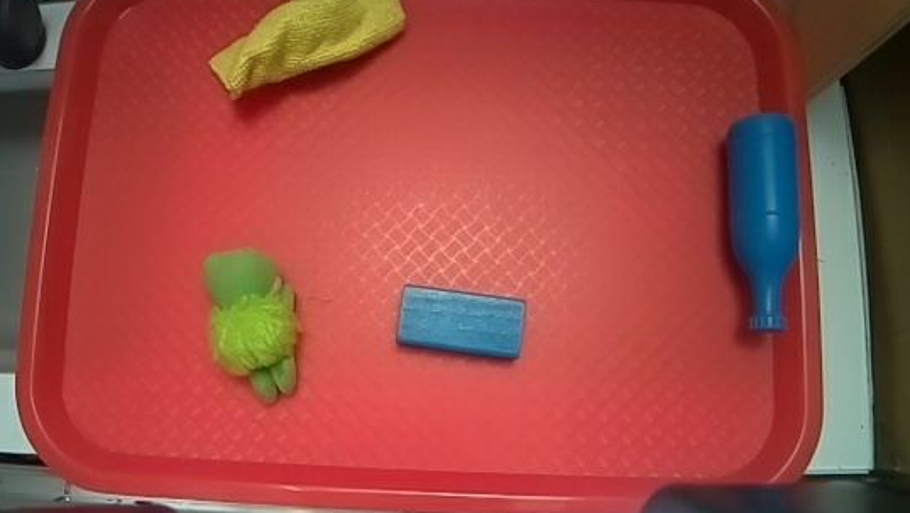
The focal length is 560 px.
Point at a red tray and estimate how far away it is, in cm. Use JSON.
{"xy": [597, 112], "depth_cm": 31.3}
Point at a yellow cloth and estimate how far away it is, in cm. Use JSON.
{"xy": [312, 12], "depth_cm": 29.6}
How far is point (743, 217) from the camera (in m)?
0.281
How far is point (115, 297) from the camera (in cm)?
30.6
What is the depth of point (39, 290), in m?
0.294
